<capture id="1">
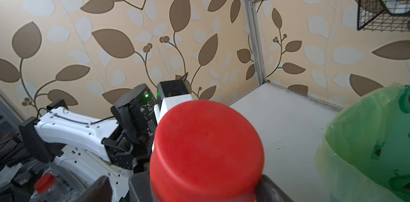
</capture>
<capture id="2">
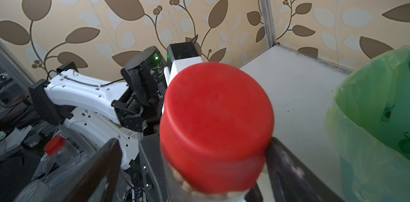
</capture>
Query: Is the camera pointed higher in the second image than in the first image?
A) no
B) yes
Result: A)
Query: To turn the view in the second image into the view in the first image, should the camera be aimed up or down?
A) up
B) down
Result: A)
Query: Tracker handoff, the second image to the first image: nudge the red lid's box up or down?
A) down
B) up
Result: A)
